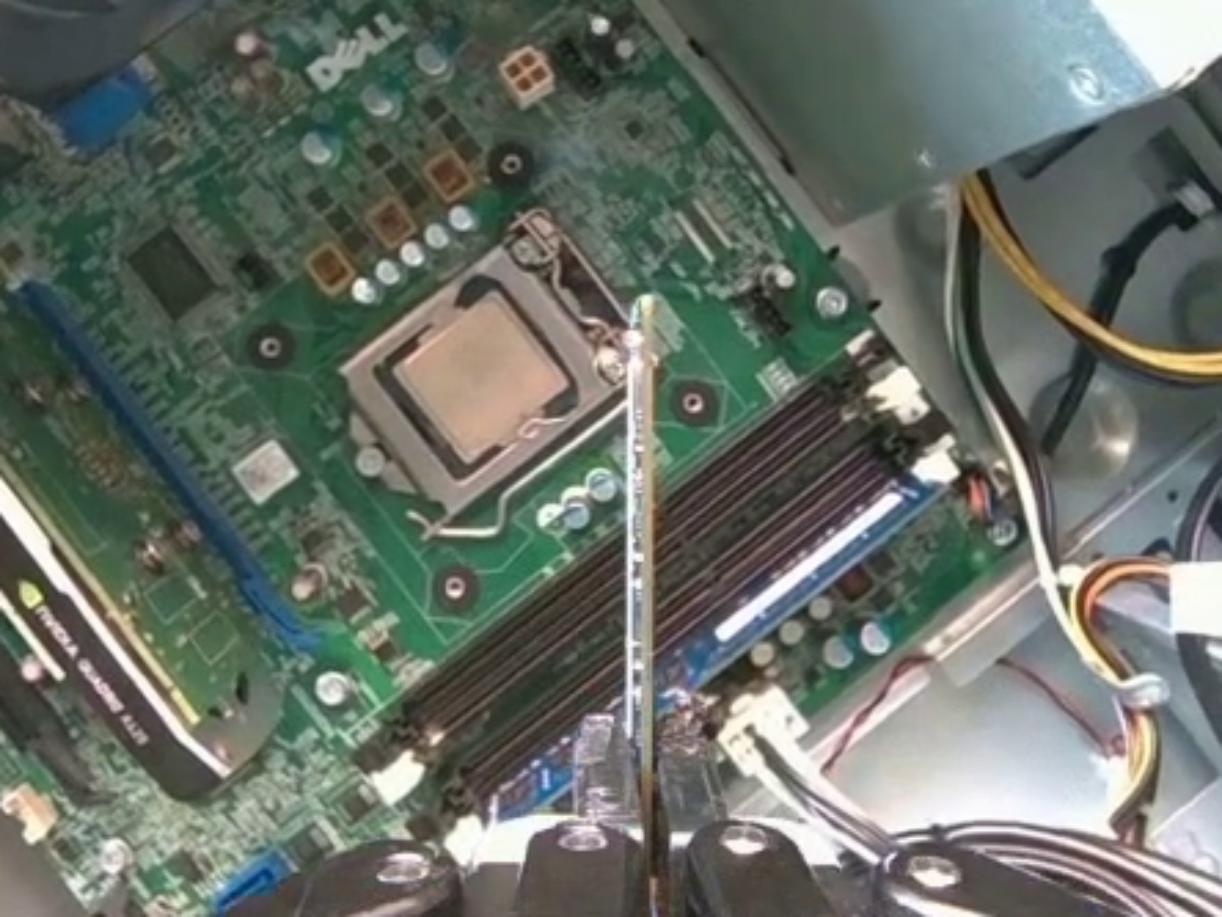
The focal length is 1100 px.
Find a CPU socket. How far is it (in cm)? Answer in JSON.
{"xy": [477, 384], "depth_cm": 26.7}
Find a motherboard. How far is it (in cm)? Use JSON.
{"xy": [183, 403], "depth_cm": 26.9}
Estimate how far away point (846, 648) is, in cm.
26.8
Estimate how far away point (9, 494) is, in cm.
19.8
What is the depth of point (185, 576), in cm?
23.3
